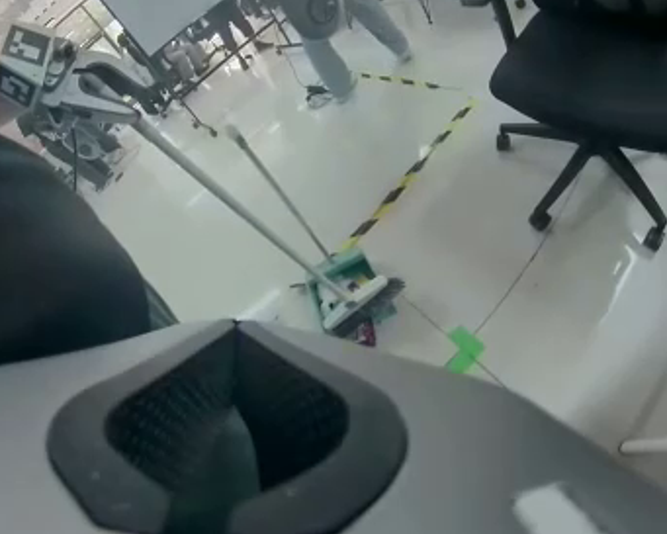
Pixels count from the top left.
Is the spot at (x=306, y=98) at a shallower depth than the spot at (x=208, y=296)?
No.

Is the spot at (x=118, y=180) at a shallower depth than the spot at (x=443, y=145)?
No.

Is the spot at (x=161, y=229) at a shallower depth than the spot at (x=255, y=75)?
Yes.

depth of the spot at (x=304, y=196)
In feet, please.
~4.5 ft.

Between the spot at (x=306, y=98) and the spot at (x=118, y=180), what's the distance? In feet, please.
~8.0 ft.

